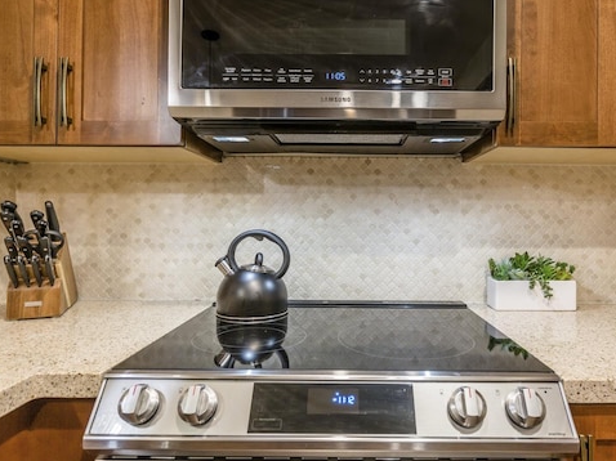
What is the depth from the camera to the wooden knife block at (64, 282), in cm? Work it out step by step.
Edges: (6, 318), (71, 260)
True size across the line of sight ≈ 23.8 cm
Size in pixels = √((71 - 6)² + (318 - 260)²) = 87 px
Focal length ≈ 460 px
Depth = focal length × true size / size in pixels = 460 × 23.8 / 87 = 125.8 cm
